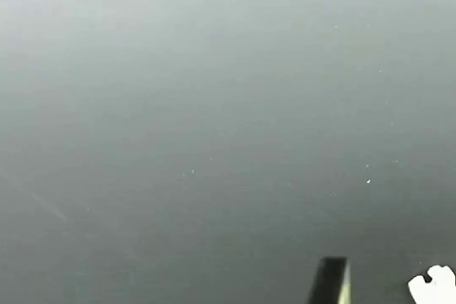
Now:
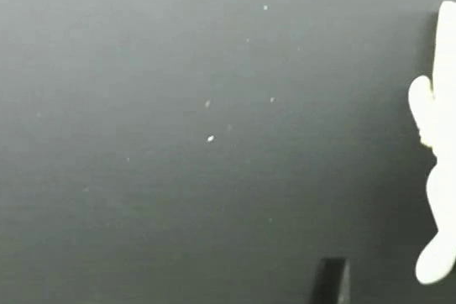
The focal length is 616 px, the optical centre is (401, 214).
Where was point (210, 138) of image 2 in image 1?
[368, 181]
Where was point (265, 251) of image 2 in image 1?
[395, 230]
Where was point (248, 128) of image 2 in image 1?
[386, 174]
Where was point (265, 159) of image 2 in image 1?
[394, 187]
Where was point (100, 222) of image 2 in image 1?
[317, 225]
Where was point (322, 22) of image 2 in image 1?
[416, 126]
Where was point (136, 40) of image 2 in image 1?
[335, 142]
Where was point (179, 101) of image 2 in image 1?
[354, 166]
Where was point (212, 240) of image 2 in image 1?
[370, 227]
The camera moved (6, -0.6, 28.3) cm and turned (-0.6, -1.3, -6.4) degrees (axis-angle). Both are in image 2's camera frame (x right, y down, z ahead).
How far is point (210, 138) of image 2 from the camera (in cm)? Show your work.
In image 1: (368, 181)
Lens distortion: small
Corrected for the turn = (368, 181) rotated by (0.6, 1.3, 6.4) degrees = (386, 172)
Parallax in x = 386 − 210 = 176 px
Pixels from centre = 386 − 401 = -15 px
Depth = (focal length × move right − pixels from centre × move ahead) ÷ parallax = (616 × 6 − (-15) × 28.3) ÷ 176 = (3696 − (-424.5)) ÷ 176 = 4120.5 ÷ 176 = 23.4 cm
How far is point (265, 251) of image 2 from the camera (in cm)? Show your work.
In image 1: (395, 230)
Lens distortion: small
Corrected for the turn = (395, 230) rotated by (0.6, 1.3, 6.4) degrees = (408, 224)
Parallax in x = 408 − 265 = 143 px
Pixels from centre = 408 − 401 = 7 px
Depth = (focal length × move right − pixels from centre × move ahead) ÷ parallax = (616 × 6 − 7 × 28.3) ÷ 143 = (3696 − 198.1) ÷ 143 = 3497.9 ÷ 143 = 24.5 cm
